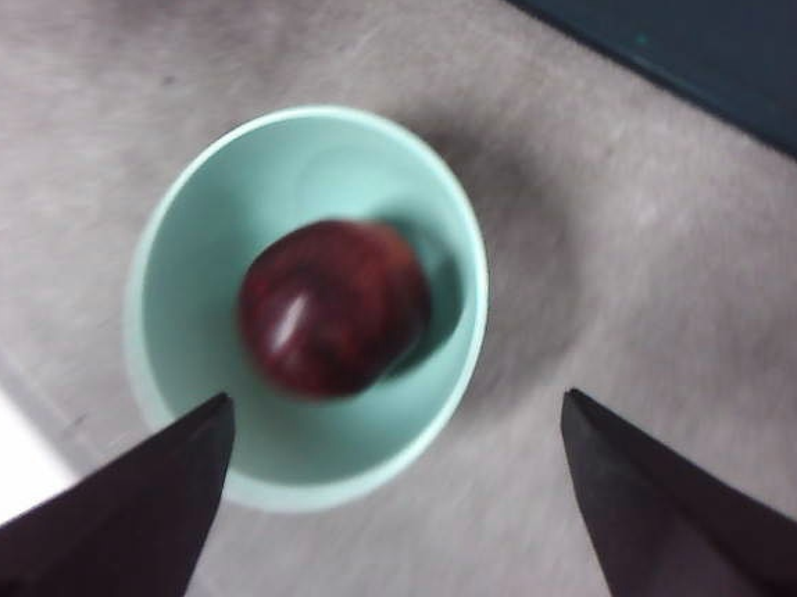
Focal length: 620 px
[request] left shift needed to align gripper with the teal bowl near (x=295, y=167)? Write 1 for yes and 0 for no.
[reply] 1
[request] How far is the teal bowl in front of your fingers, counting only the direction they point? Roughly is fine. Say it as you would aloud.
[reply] Eleven centimetres
